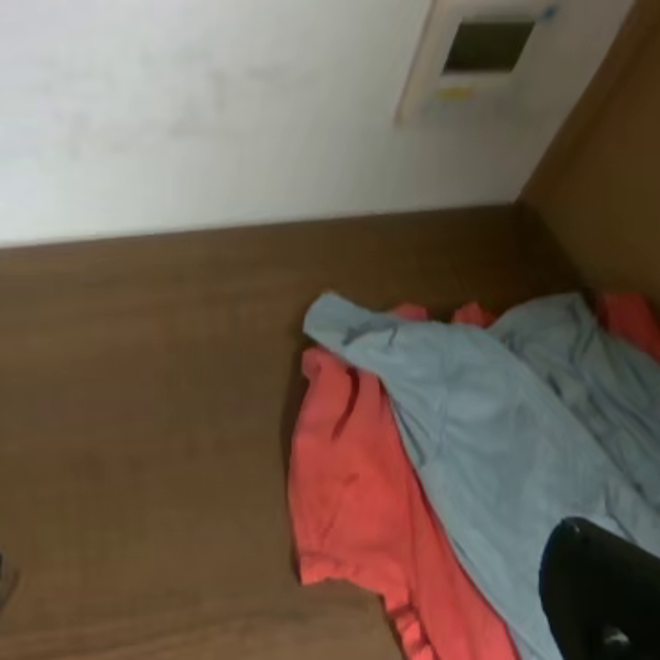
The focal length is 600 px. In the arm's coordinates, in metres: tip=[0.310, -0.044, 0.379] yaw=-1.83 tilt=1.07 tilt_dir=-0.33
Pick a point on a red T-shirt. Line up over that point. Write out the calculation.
Red T-shirt: at (354, 495)
Going straight down, the gripper lands: below the picture
Error right in the picture: about 0.118 m
Error up in the picture: about 0.152 m
Picture right, in the arm's axes = (cos(yaw), sin(yaw)) = (cos(-1.83), sin(-1.83)) = (-0.256, -0.967)
Picture up, in the arm's axes = (-sin(yaw), cos(yaw)) = (0.967, -0.256)
Move = error right * picture right + error up * picture up = 0.118 * (-0.256, -0.967) + 0.152 * (0.967, -0.256) = (0.117, -0.153) m
Goal = tip + move = (0.310, -0.044) + (0.117, -0.153) = (0.427, -0.197) m
Distance to move = sqrt(0.117^2 + (-0.153)^2) = 0.193 m
Lined up before the move (within 0.02 m)? 0.193 >= 0.02, so no
